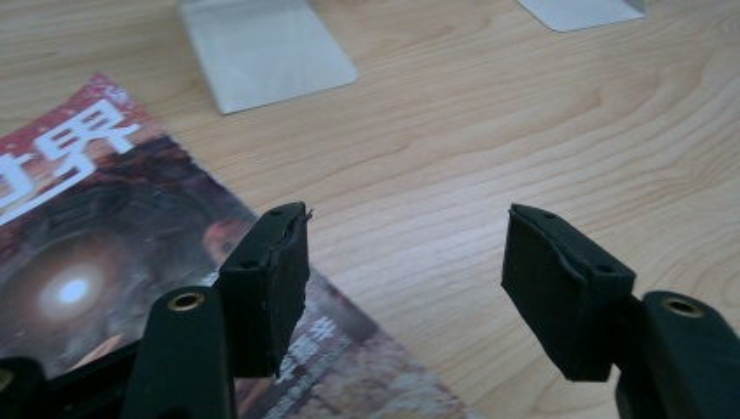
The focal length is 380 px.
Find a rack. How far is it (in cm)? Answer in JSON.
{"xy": [266, 48], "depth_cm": 24.2}
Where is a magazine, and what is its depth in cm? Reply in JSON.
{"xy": [105, 262], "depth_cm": 14.4}
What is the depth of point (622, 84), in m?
0.240
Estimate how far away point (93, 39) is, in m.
0.241
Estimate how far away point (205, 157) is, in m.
0.187
